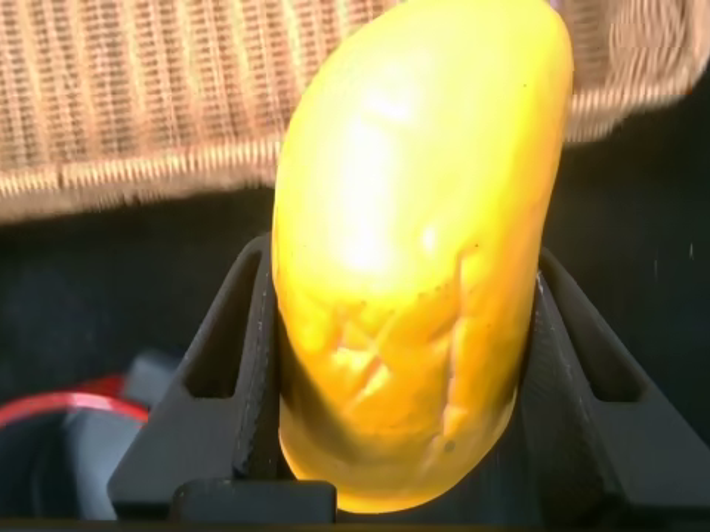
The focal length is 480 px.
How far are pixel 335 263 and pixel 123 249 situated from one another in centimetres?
21.4

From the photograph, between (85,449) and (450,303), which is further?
(85,449)

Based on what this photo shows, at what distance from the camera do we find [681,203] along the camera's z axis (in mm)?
252

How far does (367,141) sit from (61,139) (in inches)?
9.55

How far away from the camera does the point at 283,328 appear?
106 mm

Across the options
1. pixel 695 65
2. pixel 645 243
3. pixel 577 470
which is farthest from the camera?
pixel 645 243

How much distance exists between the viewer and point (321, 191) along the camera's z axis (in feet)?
0.304

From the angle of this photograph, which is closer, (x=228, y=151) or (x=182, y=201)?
(x=228, y=151)

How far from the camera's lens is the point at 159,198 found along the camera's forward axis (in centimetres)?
26.3

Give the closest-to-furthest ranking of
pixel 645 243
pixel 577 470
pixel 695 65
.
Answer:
pixel 577 470 → pixel 695 65 → pixel 645 243

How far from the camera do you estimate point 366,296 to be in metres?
0.089

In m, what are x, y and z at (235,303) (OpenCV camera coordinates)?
(-0.027, 0.009, 0.110)

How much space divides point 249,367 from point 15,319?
0.241 meters

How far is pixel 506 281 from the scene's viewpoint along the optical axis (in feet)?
0.309

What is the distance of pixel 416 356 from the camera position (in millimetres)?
93

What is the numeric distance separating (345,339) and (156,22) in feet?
0.806

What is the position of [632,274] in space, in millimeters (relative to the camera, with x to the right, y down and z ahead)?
(147, 4, 253)

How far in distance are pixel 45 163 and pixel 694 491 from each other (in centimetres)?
30.7

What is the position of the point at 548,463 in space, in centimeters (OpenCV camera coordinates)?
(4.0, 4.1, 9.9)

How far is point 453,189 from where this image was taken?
8.7cm

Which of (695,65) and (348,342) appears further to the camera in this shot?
(695,65)

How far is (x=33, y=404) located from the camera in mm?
201

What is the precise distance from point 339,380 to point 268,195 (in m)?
0.179
